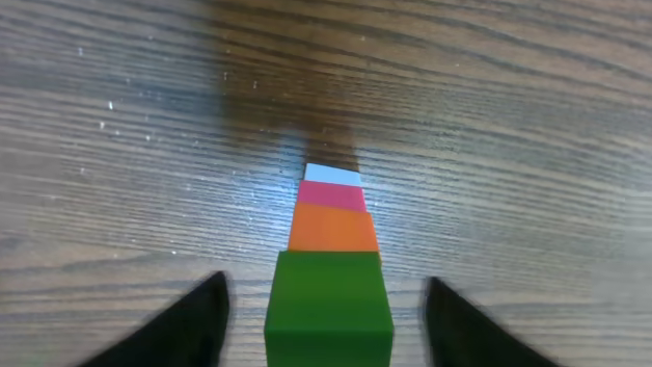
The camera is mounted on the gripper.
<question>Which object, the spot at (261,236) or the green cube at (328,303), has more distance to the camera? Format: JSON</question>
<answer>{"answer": "spot at (261,236)"}</answer>
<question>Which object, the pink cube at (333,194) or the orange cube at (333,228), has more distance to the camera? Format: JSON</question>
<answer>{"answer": "pink cube"}</answer>
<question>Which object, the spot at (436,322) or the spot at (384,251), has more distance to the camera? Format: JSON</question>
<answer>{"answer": "spot at (384,251)"}</answer>
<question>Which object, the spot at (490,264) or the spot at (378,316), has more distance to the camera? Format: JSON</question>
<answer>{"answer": "spot at (490,264)"}</answer>
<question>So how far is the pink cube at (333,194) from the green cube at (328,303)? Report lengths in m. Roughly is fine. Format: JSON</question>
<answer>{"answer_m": 0.06}</answer>
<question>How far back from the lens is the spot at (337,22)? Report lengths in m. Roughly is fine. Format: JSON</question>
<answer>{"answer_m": 0.14}</answer>
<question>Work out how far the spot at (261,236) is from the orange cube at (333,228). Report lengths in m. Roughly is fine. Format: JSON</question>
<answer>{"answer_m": 0.08}</answer>
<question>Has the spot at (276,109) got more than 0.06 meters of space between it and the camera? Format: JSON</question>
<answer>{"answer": true}</answer>
